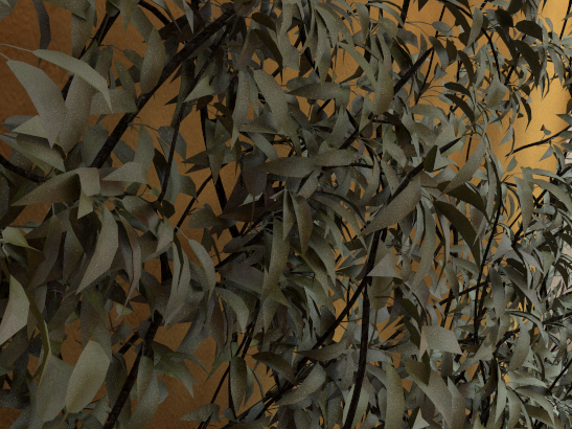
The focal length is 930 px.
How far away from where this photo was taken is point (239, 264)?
1027 millimetres

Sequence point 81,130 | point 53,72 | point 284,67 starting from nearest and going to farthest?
point 81,130 < point 284,67 < point 53,72

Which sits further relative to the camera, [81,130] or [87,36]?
[87,36]

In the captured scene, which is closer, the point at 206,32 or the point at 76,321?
the point at 206,32

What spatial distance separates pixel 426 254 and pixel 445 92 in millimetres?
706

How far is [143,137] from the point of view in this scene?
901mm

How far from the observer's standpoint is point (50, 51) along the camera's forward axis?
629mm

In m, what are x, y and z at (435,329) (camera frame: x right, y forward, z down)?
(0.14, 0.88, 0.11)

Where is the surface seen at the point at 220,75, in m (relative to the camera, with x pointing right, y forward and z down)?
(-0.07, 1.06, -0.16)

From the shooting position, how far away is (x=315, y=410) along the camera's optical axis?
3.64 ft

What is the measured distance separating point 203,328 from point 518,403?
1.46ft

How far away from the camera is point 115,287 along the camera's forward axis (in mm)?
982

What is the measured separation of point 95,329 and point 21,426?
119mm

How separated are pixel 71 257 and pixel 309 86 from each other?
37 cm

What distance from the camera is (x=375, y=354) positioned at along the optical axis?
119cm

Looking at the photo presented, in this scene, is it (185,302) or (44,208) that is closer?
(185,302)

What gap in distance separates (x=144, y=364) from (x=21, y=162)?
0.75 ft

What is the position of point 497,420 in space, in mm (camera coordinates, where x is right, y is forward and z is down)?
(265, 1146, 259)

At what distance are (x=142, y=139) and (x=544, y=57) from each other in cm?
97

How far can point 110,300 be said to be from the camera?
1.06 m

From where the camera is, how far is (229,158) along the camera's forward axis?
1041mm

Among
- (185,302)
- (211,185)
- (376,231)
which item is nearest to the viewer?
(376,231)

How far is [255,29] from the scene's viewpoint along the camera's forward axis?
3.15 ft
